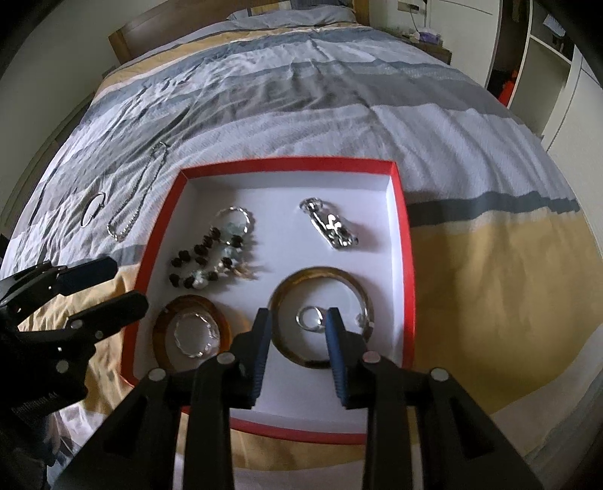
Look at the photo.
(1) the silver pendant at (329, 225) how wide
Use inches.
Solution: around 0.8 in
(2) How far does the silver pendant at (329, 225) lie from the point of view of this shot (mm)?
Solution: around 188 mm
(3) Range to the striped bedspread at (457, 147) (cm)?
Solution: around 21.0 cm
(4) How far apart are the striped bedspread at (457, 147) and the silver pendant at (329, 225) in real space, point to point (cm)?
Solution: around 20.0 cm
